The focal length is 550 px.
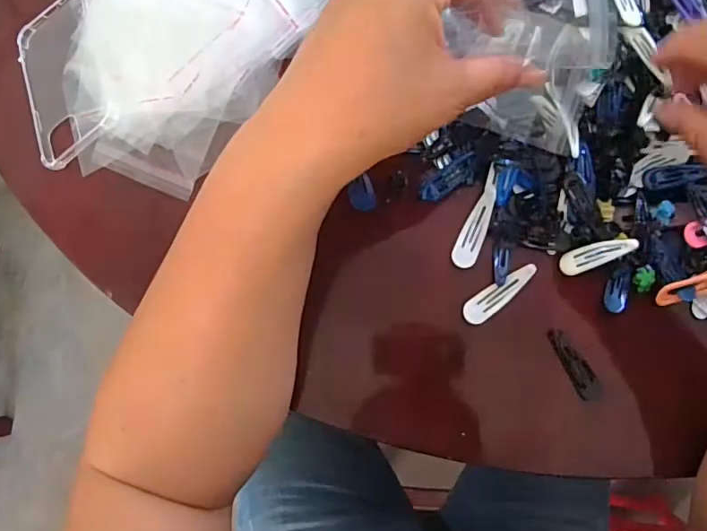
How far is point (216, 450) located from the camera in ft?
0.827

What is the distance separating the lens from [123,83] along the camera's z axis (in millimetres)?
318

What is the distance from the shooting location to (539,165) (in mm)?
299

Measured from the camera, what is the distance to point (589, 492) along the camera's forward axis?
1.646 feet

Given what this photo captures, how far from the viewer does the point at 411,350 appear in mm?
300

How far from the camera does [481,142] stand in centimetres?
30.5

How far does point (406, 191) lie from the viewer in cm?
31.4
